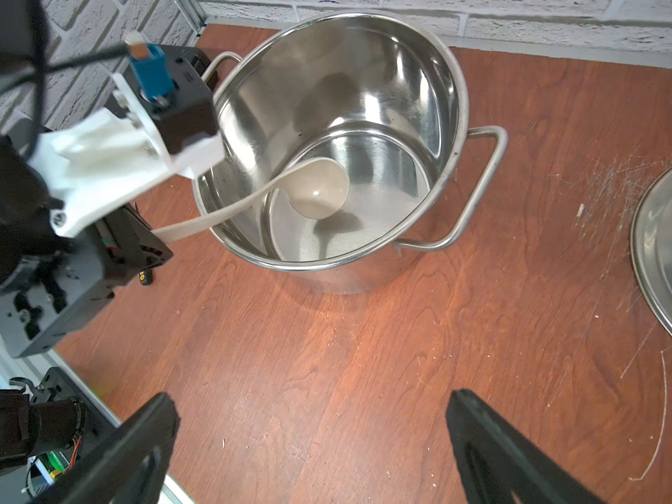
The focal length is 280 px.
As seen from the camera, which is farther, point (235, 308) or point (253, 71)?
point (235, 308)

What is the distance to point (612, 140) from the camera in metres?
0.36

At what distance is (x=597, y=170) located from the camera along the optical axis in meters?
0.36

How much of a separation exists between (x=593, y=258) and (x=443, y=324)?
173mm

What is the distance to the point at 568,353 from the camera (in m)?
0.32

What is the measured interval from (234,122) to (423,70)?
22.1 cm

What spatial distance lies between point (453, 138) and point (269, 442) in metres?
0.37

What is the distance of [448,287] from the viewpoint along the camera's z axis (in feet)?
1.16

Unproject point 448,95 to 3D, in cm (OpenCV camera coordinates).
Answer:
(9.9, -13.0, 25.8)

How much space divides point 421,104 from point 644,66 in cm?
29.9

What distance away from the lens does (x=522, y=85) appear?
1.337ft

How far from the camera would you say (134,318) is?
43.4 centimetres

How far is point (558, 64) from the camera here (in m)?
0.41

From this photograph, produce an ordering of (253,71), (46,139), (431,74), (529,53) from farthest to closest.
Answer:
(529,53) → (253,71) → (431,74) → (46,139)

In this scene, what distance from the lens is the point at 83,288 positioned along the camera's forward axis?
132mm

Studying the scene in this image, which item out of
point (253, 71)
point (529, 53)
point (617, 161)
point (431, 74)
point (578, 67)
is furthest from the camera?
point (529, 53)

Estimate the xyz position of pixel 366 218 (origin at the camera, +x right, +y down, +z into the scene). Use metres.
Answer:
(0.040, -0.044, 0.394)

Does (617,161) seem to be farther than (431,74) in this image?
Yes

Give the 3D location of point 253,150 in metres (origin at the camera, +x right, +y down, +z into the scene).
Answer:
(-0.113, -0.130, 0.376)

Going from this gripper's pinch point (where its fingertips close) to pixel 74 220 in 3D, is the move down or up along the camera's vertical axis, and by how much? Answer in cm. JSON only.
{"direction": "up", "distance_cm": 6.3}

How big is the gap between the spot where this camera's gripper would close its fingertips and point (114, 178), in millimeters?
139

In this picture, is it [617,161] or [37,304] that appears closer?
[37,304]

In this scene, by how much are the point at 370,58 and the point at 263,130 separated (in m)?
0.16

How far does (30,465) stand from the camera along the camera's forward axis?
0.37 meters

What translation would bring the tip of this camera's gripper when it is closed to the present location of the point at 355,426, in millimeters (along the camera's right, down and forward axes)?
(28, 139, 238)

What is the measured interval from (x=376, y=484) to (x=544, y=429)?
6.98 inches

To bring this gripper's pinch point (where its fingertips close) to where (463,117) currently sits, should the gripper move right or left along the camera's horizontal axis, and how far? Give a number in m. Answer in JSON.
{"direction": "right", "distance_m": 0.104}
